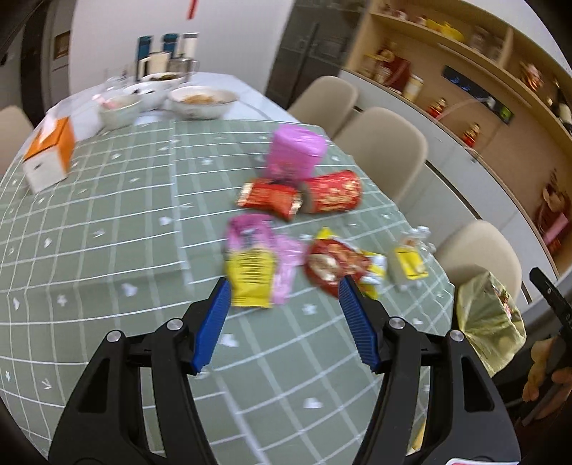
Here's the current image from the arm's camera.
If the screen darkens row by row starting at the top, which of the pink canister or the red snack packet located at x=330, y=267 goes dark first? Return JSON.
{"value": "the pink canister"}
If this image loads line by line from the top down, which of the red paper cup or the red snack packet located at x=330, y=267 appears on screen first? Return JSON.
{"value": "the red paper cup"}
